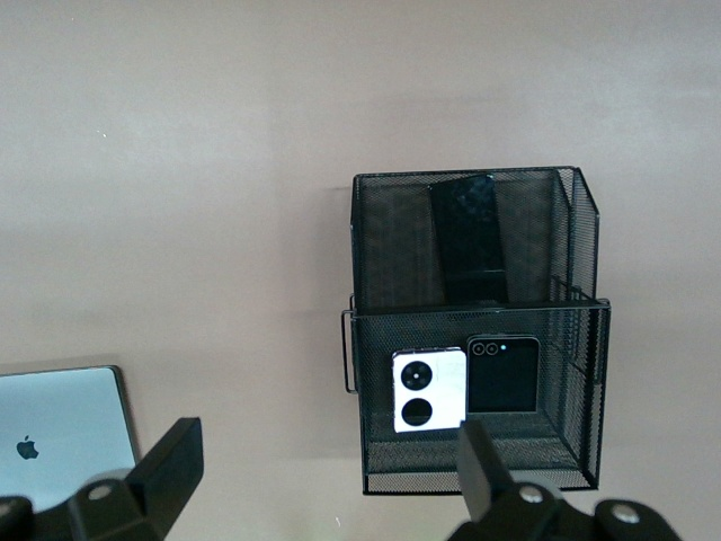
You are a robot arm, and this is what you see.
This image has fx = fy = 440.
<question>Tell me how much more distant point [96, 61] is than point [171, 505].
[a] 11.6 centimetres [b] 40.3 centimetres [c] 21.7 centimetres</question>
<answer>[b] 40.3 centimetres</answer>
<question>In this picture, how far from the camera is point [367, 143]?
[a] 53.8 centimetres [b] 107.1 centimetres [c] 75.9 centimetres</question>
<answer>[a] 53.8 centimetres</answer>
<question>Camera-to-point [646, 310] range?
[a] 56.5 centimetres [b] 106.2 centimetres [c] 16.0 centimetres [d] 30.1 centimetres</question>
<answer>[a] 56.5 centimetres</answer>
